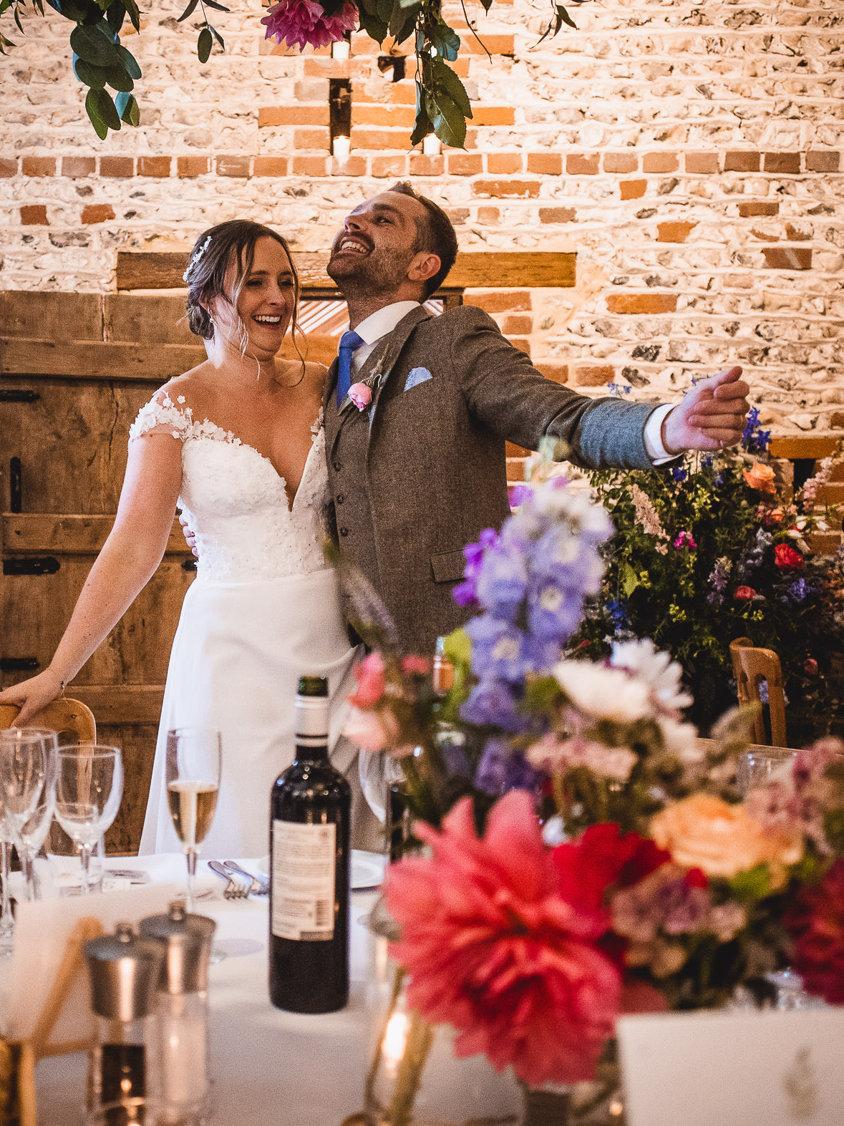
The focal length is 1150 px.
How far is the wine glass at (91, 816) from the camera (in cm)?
122.7
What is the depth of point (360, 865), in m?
1.52
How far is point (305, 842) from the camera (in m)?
1.05
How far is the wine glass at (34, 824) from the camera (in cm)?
120.9
